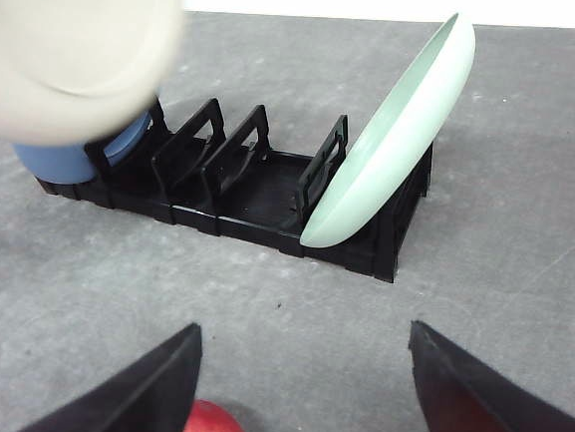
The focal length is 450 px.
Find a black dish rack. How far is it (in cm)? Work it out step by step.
Location: (219, 185)
Edges: (220, 234), (252, 111)
Apparent size = sqrt((252 - 220)^2 + (234 - 111)^2) = 127 px
Physical size: about 11.7 cm
Distance = focal length * physical size / apparent size = 450 * 11.7 / 127 = 41.5 cm
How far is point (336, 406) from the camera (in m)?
0.297
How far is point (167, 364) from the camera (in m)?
0.099
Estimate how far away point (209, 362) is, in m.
0.332
